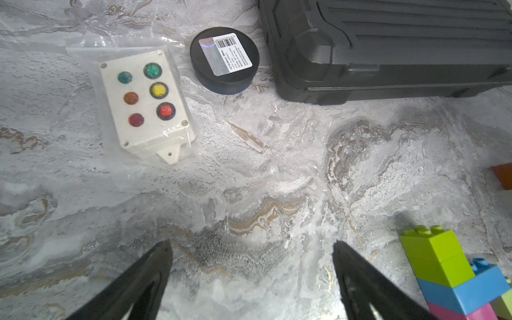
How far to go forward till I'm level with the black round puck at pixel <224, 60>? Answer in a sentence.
The forward distance from the fingertips along the gripper's axis to the black round puck at pixel <224, 60> is 17.2 cm.
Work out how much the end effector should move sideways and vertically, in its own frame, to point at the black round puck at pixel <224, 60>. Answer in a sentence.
The gripper should go 3.2 cm to the left and 8.2 cm up.
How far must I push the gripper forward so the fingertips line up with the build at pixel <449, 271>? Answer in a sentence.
Along where the gripper points, the separation between its tips and the build at pixel <449, 271> is 3.5 cm.
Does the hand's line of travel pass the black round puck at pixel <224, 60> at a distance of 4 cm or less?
No
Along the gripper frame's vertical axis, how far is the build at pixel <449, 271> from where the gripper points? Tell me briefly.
It's 7.4 cm down in the gripper's frame.
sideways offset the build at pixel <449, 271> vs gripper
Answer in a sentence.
Taken left-right from the claw, the build at pixel <449, 271> is located 17.6 cm to the right.
